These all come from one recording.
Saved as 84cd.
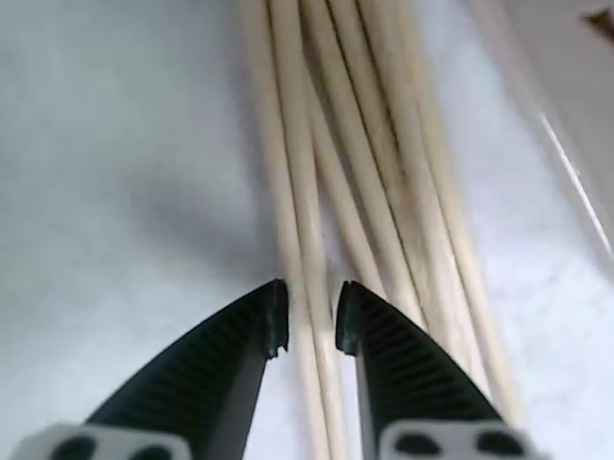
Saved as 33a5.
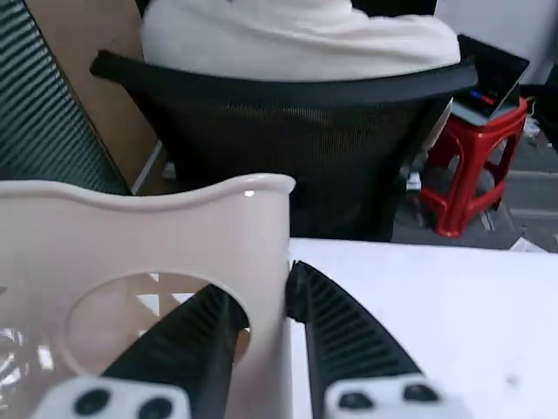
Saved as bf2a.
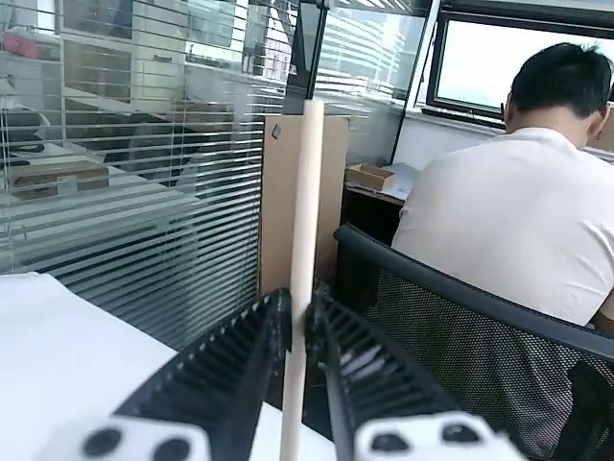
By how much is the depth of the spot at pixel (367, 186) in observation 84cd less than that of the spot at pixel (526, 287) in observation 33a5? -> 11.9 inches
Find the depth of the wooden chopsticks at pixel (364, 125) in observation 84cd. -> 5.4 inches
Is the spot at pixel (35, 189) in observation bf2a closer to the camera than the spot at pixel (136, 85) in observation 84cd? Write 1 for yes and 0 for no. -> 0
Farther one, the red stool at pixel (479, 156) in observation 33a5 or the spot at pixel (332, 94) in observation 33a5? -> the red stool at pixel (479, 156) in observation 33a5
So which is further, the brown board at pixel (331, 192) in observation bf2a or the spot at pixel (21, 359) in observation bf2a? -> the brown board at pixel (331, 192) in observation bf2a
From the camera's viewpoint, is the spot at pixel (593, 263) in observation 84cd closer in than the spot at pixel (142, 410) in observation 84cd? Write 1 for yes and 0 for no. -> 0
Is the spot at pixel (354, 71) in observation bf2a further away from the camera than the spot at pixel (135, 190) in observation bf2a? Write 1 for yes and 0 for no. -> 1
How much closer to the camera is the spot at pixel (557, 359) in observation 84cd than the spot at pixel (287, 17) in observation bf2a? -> 39.9 inches
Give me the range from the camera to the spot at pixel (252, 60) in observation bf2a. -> 43.8 inches
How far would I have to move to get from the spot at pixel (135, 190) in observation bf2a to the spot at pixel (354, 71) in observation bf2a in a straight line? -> 37.7 inches
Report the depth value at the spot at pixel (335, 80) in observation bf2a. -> 57.7 inches
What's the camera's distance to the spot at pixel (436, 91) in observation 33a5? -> 16.5 inches
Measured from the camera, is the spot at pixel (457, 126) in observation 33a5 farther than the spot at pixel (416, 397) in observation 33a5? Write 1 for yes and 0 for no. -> 1
